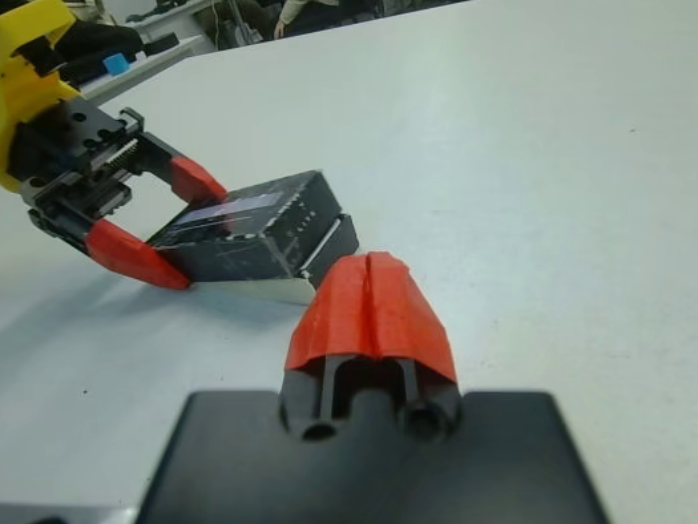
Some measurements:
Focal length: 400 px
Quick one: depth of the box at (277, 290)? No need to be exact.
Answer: 20 cm.
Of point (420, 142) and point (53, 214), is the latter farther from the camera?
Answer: No
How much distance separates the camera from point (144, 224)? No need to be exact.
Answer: Looks like 32 cm.
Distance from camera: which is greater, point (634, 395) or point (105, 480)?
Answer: Point (105, 480), I'd say.
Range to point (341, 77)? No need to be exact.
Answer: It's roughly 45 cm from the lens.
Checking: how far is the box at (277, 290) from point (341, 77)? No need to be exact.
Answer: Looks like 34 cm.
